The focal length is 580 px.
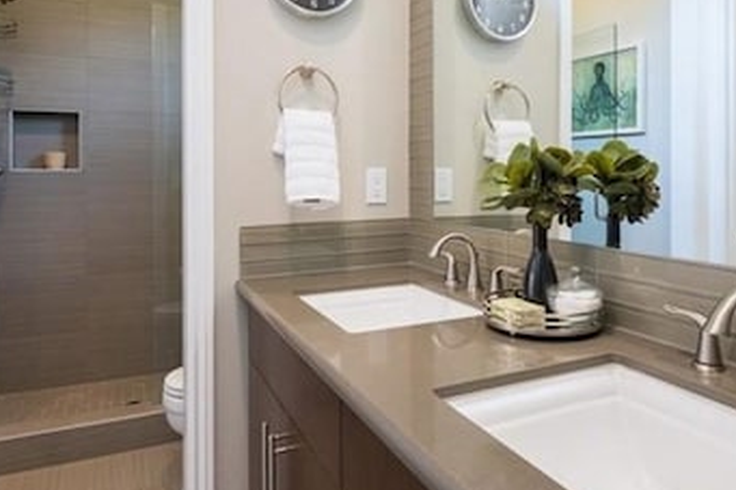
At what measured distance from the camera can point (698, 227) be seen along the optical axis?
1002 millimetres

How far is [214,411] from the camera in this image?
1721mm

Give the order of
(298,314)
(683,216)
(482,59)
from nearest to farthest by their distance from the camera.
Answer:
(683,216) < (298,314) < (482,59)

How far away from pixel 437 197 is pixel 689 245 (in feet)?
2.78

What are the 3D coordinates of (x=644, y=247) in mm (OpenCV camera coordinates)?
(534, 0, 1088)

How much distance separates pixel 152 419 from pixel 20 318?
87cm

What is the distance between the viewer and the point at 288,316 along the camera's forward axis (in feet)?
4.26

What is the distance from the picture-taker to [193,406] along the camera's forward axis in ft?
5.61

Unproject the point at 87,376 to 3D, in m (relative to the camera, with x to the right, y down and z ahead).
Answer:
(-1.39, 0.63, 3.09)

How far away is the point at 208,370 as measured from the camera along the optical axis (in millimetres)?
1686

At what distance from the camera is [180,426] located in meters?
2.12

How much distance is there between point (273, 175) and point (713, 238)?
45.4 inches

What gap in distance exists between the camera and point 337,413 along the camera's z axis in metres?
0.99

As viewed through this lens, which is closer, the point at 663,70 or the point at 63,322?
the point at 663,70

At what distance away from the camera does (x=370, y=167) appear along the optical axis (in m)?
1.82

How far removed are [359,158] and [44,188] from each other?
193 centimetres

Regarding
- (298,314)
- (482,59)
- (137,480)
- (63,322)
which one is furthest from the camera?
(63,322)

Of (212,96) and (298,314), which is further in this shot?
(212,96)

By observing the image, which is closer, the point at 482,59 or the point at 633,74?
the point at 633,74

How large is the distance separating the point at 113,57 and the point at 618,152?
2.71 m

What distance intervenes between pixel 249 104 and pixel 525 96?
2.55ft

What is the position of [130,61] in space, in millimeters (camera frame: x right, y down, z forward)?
(-1239, -978, 3017)

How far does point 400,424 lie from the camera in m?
0.75
